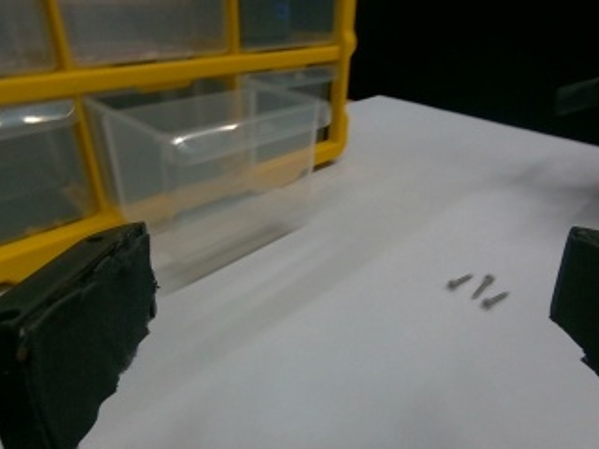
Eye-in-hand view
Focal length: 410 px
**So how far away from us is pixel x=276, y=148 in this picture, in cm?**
It's 25.9cm away.

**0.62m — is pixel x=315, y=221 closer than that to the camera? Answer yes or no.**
yes

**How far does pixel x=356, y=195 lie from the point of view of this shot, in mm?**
Somewhere near 381mm.

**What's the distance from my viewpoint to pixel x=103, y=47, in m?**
0.253m from the camera.

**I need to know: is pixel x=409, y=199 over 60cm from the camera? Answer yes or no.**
no

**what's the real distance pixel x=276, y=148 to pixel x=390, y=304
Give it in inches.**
Looks like 4.8in.

